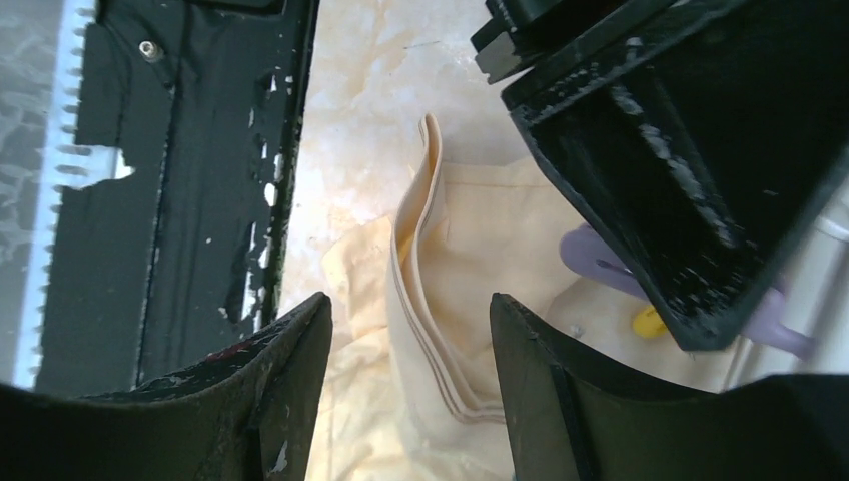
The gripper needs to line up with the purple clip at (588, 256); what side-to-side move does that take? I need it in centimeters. It's 5.6 centimeters right.
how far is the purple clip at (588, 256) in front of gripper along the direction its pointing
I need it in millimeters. Still 5 millimeters.
